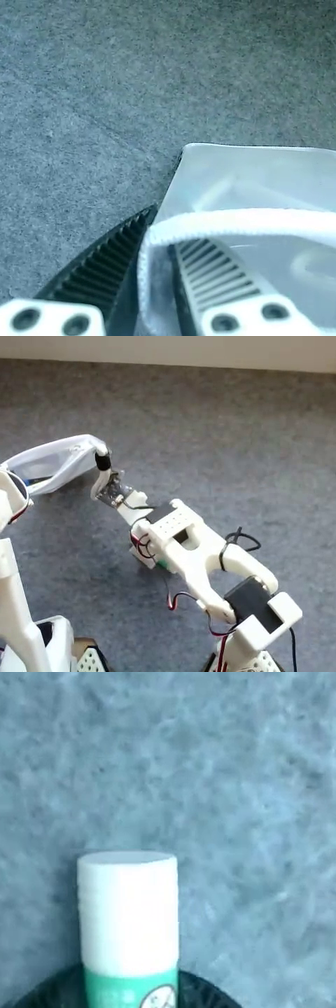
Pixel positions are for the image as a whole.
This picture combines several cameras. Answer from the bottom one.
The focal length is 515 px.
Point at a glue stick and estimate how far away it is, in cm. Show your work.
Location: (127, 903)
Edge pixels: (90, 1007), (176, 1005)
Span in the image = √((176 − 90)² + (1007 − 1005)²) = 86 px
Real span ≈ 1.8 cm
Distance = focal length × real span ÷ span in the image = 515 × 1.8 ÷ 86 = 10.8 cm
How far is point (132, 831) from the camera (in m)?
0.11
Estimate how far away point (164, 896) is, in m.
0.10
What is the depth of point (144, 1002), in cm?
10.3
